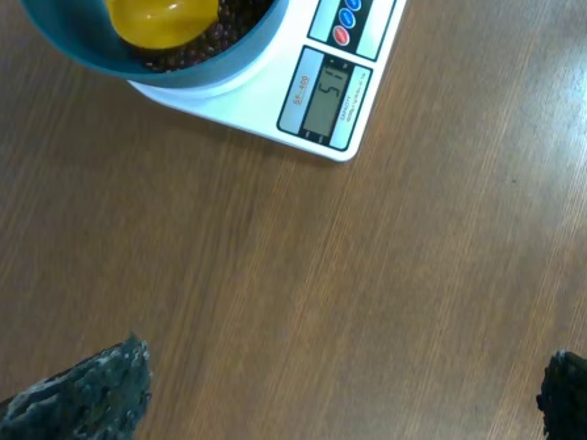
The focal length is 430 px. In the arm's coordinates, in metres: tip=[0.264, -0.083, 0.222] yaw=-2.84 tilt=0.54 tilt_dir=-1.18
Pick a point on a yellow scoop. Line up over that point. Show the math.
Yellow scoop: pixel (163, 13)
Going straight down, the gripper lands at: (367, 288)
Offset right in the image ≈ -0.134 m
Offset up in the image ≈ 0.183 m
Image right, in the arm's axes = (cos(yaw), sin(yaw)) = (cos(-2.84), sin(-2.84)) = (-0.955, -0.297)
Image up, in the arm's axes = (-sin(yaw), cos(yaw)) = (0.297, -0.955)
Move = offset right × image right + offset up × image up = -0.134 × (-0.955, -0.297) + 0.183 × (0.297, -0.955) = (0.182, -0.135) m
Target = tip + move = (0.264, -0.083) + (0.182, -0.135) = (0.446, -0.218) m
Length of the move = √(0.182² + (-0.135)²) = 0.227 m
Already lined up (within 0.02 m)? 0.227 ≥ 0.02, so no
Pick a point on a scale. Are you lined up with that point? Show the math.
Scale: pixel (297, 99)
Going straight down, the gripper lands at: (367, 288)
Offset right in the image ≈ -0.052 m
Offset up in the image ≈ 0.142 m
Image right, in the arm's axes = (cos(yaw), sin(yaw)) = (cos(-2.84), sin(-2.84)) = (-0.955, -0.297)
Image up, in the arm's axes = (-sin(yaw), cos(yaw)) = (0.297, -0.955)
Move = offset right × image right + offset up × image up = -0.052 × (-0.955, -0.297) + 0.142 × (0.297, -0.955) = (0.092, -0.120) m
Target = tip + move = (0.264, -0.083) + (0.092, -0.120) = (0.356, -0.203) m
Length of the move = √(0.092² + (-0.120)²) = 0.151 m
Lined up (within 0.02 m)? 0.151 ≥ 0.02, so no
